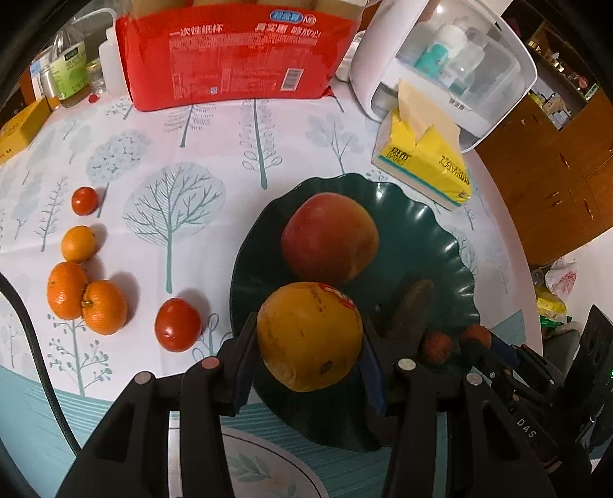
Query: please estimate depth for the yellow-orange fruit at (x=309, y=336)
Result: About 9 centimetres.
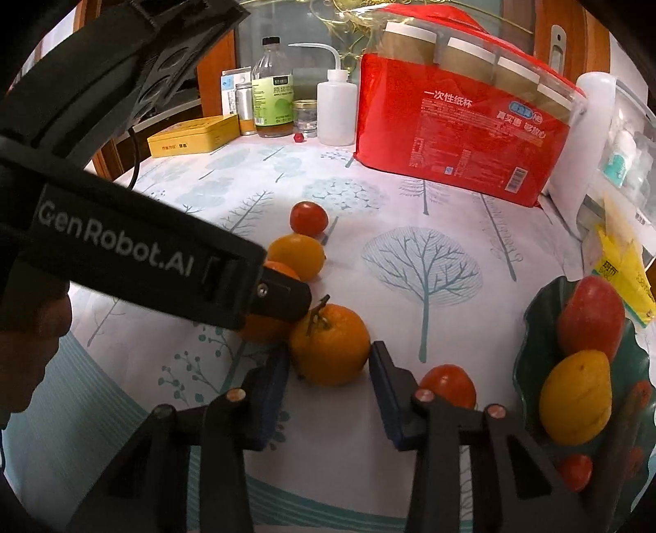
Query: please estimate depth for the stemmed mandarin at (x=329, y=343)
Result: About 10 centimetres.
